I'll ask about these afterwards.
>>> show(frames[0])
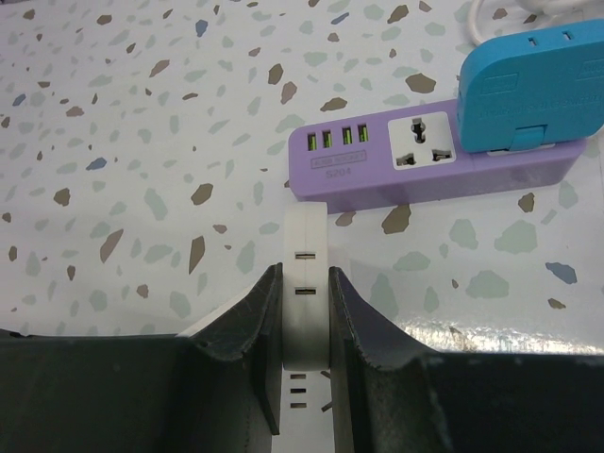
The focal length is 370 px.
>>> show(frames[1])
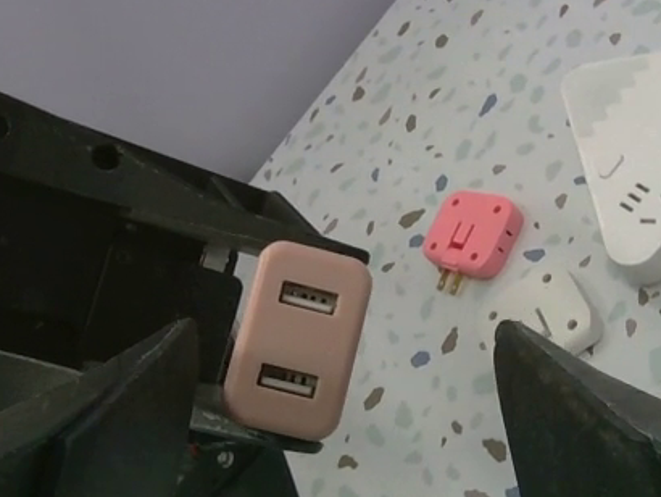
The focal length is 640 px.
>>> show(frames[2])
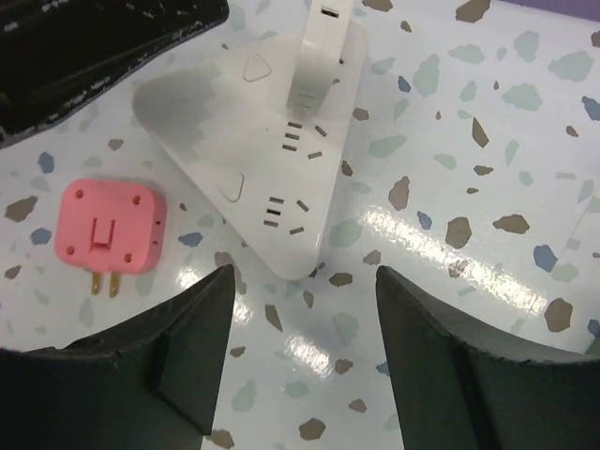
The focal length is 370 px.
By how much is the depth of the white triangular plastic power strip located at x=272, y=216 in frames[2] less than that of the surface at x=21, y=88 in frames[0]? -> 18 cm
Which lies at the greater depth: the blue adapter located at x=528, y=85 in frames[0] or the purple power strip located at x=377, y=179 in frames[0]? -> the purple power strip
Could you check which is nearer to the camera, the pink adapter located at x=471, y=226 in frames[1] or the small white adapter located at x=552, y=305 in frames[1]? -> the small white adapter
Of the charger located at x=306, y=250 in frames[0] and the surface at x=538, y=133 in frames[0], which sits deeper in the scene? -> the surface at x=538, y=133 in frames[0]
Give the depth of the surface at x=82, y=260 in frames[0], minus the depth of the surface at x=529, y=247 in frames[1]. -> -13 cm
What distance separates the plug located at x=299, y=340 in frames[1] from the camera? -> 13 cm
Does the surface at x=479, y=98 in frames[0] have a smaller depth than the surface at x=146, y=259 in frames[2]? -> yes
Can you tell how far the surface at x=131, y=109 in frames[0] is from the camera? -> 32 cm
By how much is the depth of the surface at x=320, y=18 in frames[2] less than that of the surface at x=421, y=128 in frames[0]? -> 8 cm
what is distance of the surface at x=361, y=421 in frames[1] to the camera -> 44 cm
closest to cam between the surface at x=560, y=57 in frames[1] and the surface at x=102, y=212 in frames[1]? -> the surface at x=102, y=212 in frames[1]
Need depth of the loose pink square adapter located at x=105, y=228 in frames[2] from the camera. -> 23 cm
